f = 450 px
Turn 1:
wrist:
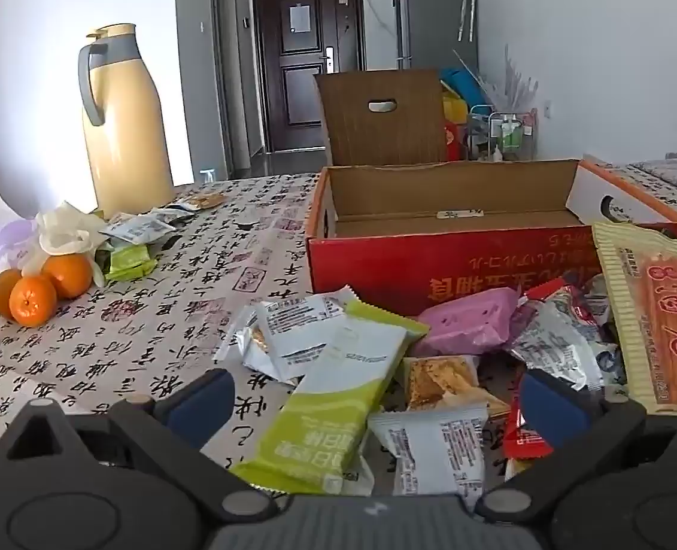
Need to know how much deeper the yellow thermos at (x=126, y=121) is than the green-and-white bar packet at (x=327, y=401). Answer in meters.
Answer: 0.38 m
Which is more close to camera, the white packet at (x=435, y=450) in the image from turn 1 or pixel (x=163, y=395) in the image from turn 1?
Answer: the white packet at (x=435, y=450) in the image from turn 1
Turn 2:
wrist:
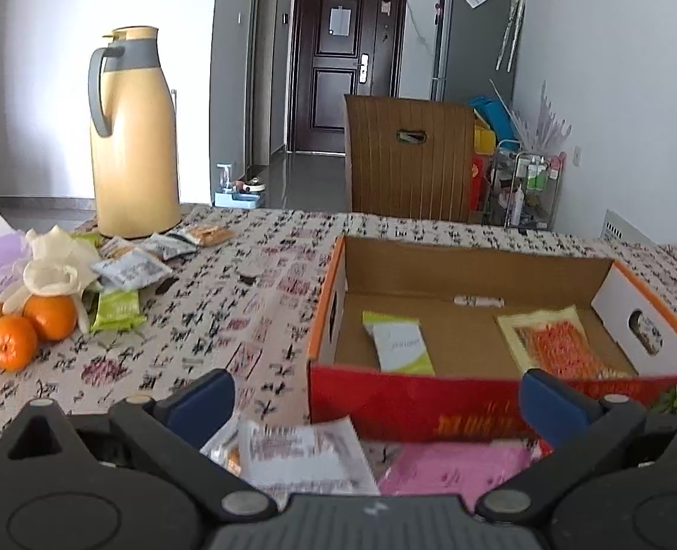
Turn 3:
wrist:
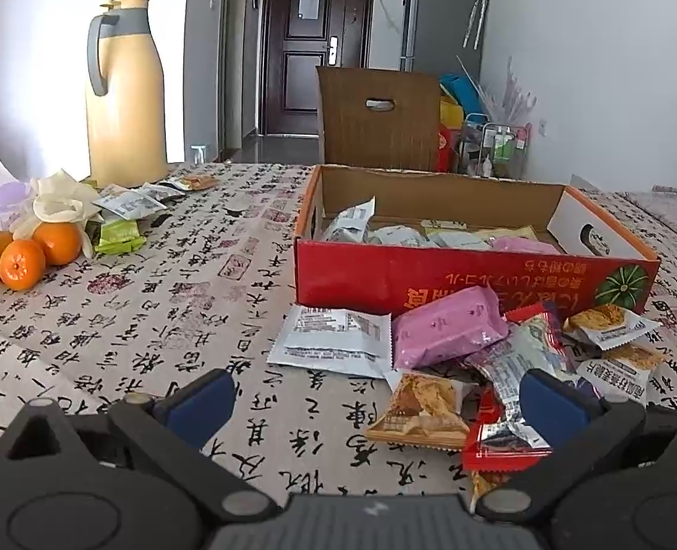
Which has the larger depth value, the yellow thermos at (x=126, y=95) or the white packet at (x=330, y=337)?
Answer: the yellow thermos
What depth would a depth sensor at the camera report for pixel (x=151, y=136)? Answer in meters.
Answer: 0.64 m
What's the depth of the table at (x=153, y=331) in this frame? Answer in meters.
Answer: 0.33 m
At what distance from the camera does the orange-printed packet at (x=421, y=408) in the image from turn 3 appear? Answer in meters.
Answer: 0.23 m
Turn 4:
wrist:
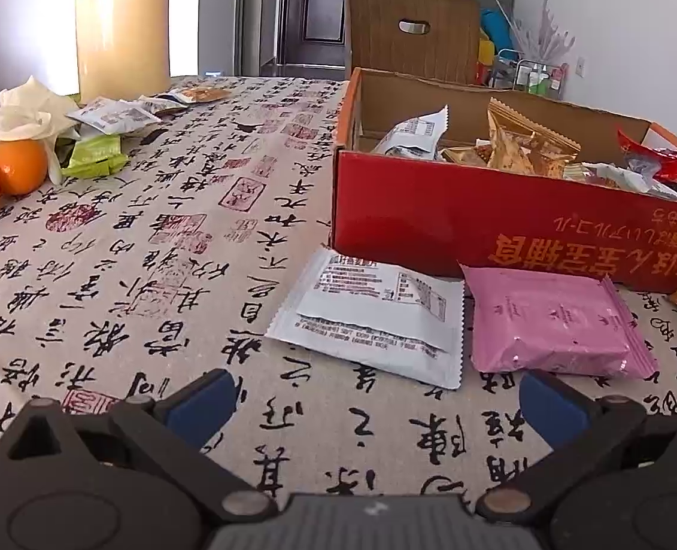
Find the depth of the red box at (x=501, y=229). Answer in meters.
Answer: 0.22 m
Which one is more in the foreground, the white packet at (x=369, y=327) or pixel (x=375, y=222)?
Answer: the white packet at (x=369, y=327)
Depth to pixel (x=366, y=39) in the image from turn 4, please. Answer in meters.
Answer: 1.03 m
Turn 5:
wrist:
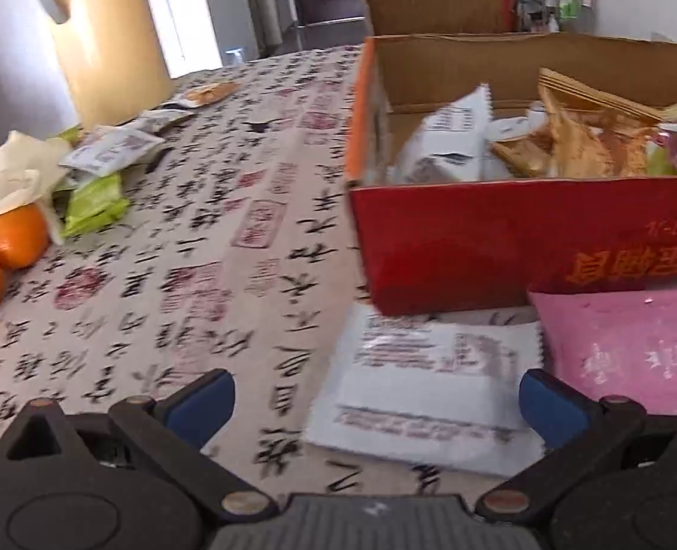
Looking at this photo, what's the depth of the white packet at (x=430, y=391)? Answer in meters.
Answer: 0.15 m
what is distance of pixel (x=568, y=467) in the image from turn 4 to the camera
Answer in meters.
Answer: 0.06 m
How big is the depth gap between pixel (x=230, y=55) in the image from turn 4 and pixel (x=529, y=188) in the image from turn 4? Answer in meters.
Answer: 2.81 m
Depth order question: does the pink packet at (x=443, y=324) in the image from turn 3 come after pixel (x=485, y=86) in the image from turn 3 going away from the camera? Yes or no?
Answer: no
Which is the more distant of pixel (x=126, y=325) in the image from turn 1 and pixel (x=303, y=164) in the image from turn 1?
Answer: pixel (x=303, y=164) in the image from turn 1
